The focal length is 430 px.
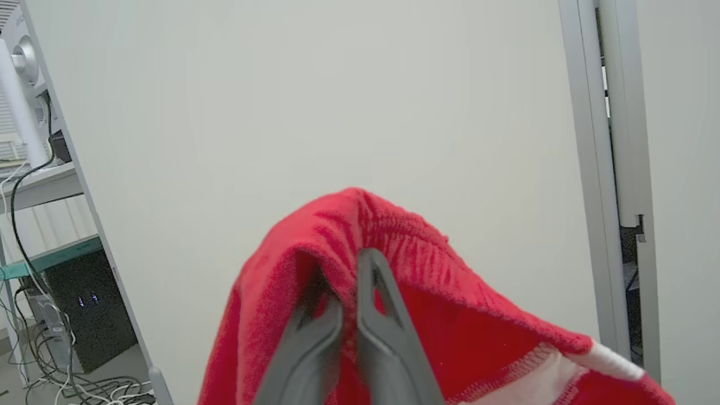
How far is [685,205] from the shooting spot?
0.484m

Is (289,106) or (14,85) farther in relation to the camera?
(14,85)

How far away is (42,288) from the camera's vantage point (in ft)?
4.540

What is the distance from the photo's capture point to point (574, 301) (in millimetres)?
553

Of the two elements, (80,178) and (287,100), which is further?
(80,178)

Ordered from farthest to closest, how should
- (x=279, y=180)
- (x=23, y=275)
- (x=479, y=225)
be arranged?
(x=23, y=275)
(x=279, y=180)
(x=479, y=225)

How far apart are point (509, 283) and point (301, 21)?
47.1cm

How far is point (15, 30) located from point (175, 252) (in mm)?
687

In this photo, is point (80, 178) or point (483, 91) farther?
point (80, 178)

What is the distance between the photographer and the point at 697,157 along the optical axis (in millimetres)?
470

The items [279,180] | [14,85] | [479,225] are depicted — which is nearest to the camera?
[479,225]

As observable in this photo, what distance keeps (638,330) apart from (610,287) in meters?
0.067

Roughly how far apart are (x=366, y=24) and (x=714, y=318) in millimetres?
556

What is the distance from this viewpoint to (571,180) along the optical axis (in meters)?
0.528

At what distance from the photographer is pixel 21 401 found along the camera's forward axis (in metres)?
1.392

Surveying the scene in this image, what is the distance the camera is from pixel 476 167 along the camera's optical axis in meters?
0.571

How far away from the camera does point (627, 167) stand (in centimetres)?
50.7

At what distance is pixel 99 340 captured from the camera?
4.930 feet

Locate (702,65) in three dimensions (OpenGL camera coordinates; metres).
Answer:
(0.355, 0.142, -0.453)

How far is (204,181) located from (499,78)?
52.3 cm

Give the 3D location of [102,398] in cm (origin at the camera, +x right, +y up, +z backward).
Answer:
(-91.2, -69.3, -142.9)

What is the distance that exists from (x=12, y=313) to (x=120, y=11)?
4.122 ft

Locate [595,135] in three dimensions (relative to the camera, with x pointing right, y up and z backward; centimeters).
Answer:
(27.4, 7.8, -50.9)
